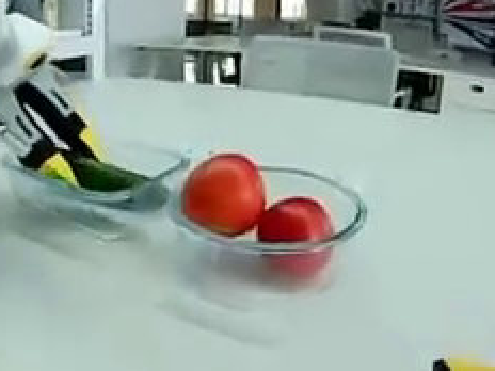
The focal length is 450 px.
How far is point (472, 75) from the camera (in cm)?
202.2
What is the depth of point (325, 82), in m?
1.223
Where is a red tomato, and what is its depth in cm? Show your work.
Location: (222, 192)
Opposite edges: (182, 195), (263, 195)
Span in the image = 263 - 182 = 81 px
True span ~ 6.7 cm
Distance = focal length * true span / span in the image = 450 * 6.7 / 81 = 37.2 cm
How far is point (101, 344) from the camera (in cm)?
28.7
